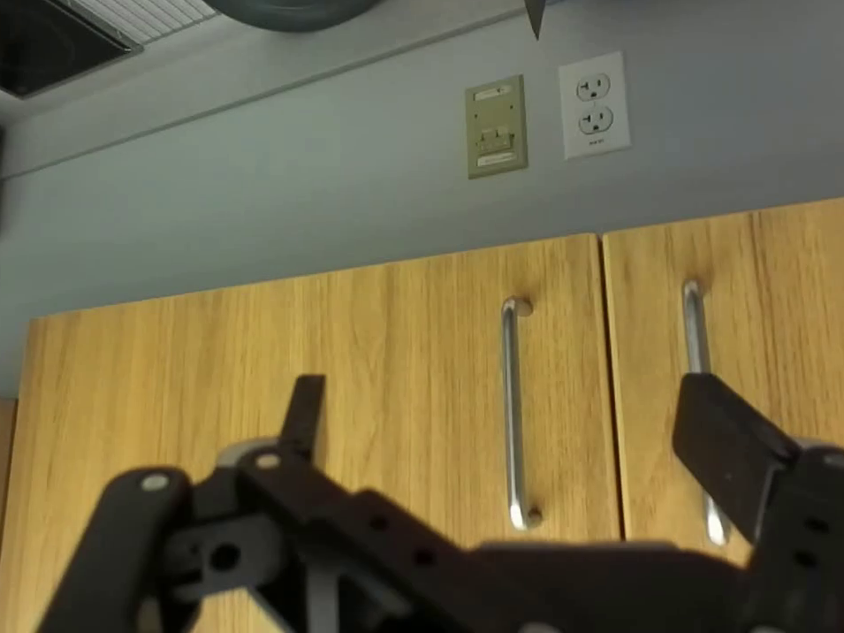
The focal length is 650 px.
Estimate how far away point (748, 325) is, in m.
0.288
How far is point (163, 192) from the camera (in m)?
1.043
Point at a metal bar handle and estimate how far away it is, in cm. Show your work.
Location: (515, 307)
Edges: (515, 296), (524, 529)
Size in the image = sqrt((524 - 515)^2 + (529 - 296)^2) = 233 px
Actual size ≈ 11.4 cm
Distance from the camera = focal length * actual size / size in the image = 650 * 11.4 / 233 = 31.8 cm
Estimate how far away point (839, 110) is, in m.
0.592
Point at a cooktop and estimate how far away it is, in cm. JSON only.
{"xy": [25, 41], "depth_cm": 102.6}
